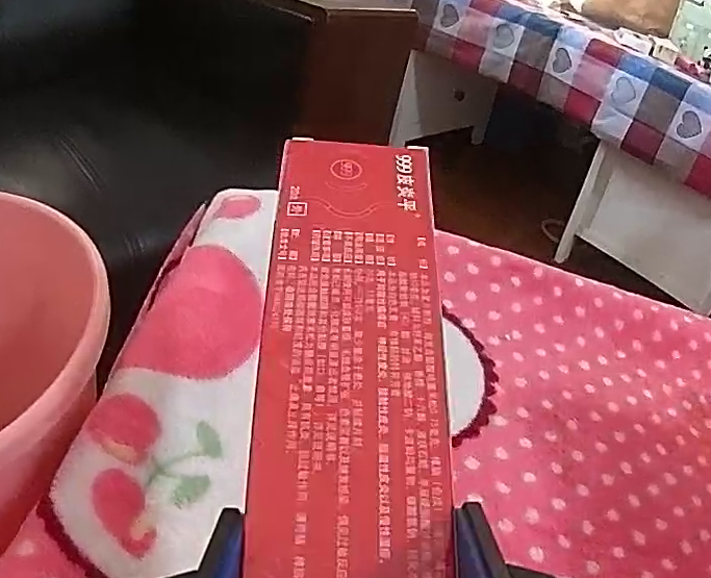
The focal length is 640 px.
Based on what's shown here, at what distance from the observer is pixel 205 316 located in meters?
0.31

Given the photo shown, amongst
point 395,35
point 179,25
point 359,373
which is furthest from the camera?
point 179,25

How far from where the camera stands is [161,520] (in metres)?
0.23

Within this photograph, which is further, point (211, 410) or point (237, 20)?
point (237, 20)

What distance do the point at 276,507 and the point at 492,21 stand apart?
55.41 inches

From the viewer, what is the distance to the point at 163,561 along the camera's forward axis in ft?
0.69

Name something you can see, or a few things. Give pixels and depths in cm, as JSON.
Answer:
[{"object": "long red carton", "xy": [350, 386], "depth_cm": 13.0}, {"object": "pink dotted blanket", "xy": [568, 449], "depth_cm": 29.9}, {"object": "checked table", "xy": [568, 64], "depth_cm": 124.4}]

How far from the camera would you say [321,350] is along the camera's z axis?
0.444ft

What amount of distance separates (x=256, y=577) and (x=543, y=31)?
1.36 meters

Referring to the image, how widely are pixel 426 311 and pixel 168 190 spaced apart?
641 mm

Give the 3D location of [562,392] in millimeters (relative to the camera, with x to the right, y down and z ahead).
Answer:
(112, 54, 332)

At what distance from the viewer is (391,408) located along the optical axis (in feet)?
0.42

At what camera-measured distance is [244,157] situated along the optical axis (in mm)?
810

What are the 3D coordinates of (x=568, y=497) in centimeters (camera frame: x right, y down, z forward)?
(9.9, 9.4, 27.4)

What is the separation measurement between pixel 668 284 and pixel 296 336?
4.473 ft

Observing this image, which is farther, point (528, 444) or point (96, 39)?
point (96, 39)

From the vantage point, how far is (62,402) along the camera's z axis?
0.23 metres

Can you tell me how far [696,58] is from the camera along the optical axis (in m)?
1.31
